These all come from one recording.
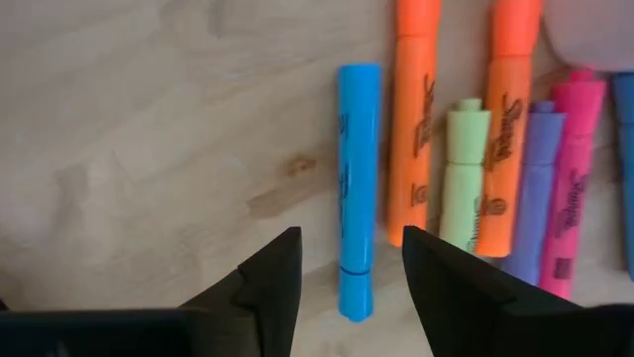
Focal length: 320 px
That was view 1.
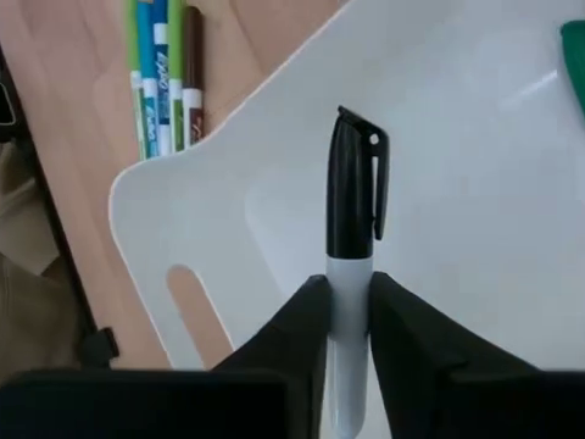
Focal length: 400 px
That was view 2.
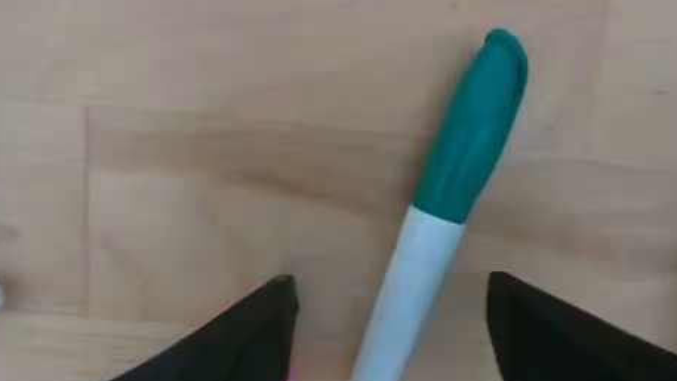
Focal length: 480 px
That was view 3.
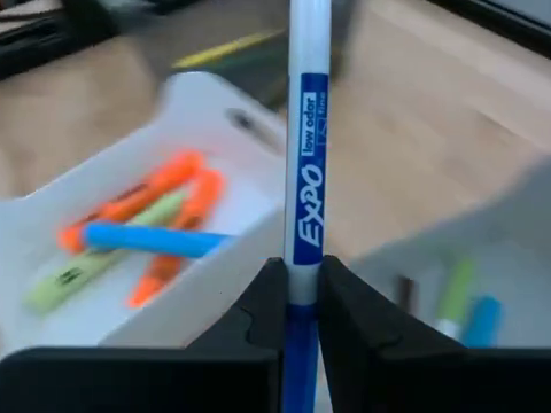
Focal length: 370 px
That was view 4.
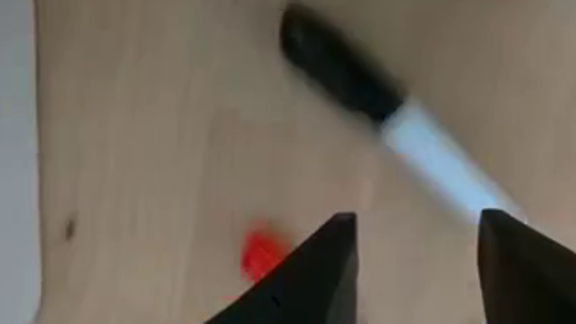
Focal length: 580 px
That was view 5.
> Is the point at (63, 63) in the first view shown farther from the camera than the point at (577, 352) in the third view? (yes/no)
yes
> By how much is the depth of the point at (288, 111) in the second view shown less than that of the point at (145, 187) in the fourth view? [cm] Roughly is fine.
6
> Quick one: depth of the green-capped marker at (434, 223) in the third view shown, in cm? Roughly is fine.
11
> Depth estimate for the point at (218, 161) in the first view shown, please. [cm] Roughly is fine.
15
